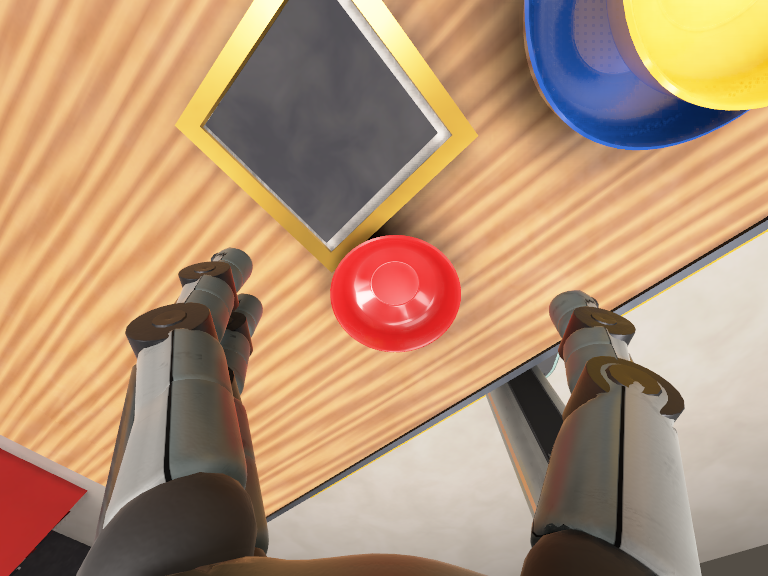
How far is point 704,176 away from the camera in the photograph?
0.265 meters

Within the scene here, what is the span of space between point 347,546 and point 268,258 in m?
2.784

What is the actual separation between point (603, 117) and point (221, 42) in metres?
0.324

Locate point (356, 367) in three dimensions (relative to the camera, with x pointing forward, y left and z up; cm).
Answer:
(37.5, 3.7, -10.6)

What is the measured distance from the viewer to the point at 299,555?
2.278m

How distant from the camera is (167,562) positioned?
1.21 inches

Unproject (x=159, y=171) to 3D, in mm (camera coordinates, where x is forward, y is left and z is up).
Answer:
(281, 225, 117)

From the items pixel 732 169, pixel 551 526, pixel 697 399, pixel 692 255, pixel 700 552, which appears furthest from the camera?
pixel 700 552

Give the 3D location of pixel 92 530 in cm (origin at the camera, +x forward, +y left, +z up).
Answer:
(223.7, 232.0, -193.0)

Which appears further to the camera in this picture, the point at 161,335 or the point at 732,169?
the point at 732,169

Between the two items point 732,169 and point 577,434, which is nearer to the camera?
point 577,434

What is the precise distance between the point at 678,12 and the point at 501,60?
4.16 inches

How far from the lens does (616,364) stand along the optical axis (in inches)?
2.97

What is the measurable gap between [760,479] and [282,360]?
293.9 centimetres

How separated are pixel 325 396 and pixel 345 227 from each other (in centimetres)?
25.2

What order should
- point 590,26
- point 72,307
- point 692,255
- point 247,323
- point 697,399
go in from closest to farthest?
point 247,323, point 590,26, point 692,255, point 72,307, point 697,399

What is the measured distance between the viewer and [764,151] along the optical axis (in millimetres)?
255

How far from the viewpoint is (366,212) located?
26.6cm

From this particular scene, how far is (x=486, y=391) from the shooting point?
37.9cm

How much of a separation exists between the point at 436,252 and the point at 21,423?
0.699 metres

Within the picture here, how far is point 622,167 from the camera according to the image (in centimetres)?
26.4

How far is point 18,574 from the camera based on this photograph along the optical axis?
203.7 cm

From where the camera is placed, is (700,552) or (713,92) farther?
(700,552)
